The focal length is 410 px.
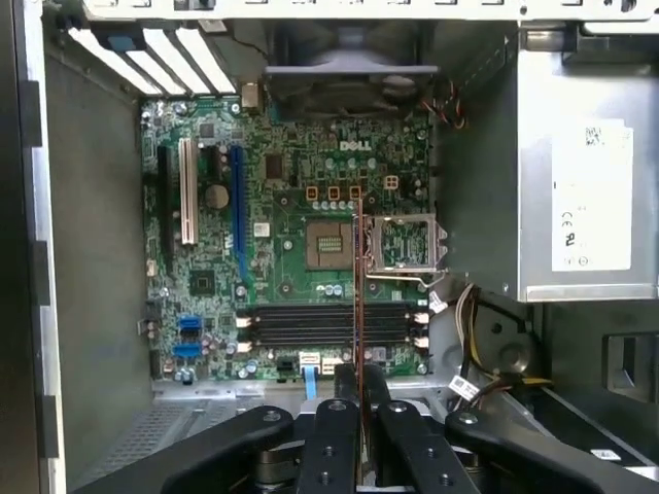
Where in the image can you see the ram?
(357, 279)

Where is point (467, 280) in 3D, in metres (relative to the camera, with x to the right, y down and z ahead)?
(0.097, 0.020, 0.285)

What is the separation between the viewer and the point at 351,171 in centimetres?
34.7

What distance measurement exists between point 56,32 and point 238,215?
0.544 feet

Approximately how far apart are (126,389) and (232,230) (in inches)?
5.92

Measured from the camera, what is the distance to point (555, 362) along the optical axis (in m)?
0.35

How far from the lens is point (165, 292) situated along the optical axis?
0.35 meters

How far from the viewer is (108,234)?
296 millimetres

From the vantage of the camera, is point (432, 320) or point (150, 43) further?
point (432, 320)

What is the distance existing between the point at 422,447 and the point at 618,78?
217 mm

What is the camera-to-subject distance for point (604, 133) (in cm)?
20.8

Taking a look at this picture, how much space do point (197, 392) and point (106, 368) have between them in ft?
0.31

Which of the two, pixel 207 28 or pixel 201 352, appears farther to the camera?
pixel 201 352

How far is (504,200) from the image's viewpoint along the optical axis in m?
0.23

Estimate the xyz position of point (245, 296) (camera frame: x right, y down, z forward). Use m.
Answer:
(-0.073, 0.039, 0.351)

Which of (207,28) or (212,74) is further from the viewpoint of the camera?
(212,74)

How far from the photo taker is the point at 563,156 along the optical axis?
0.21 metres

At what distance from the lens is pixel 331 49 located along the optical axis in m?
0.20
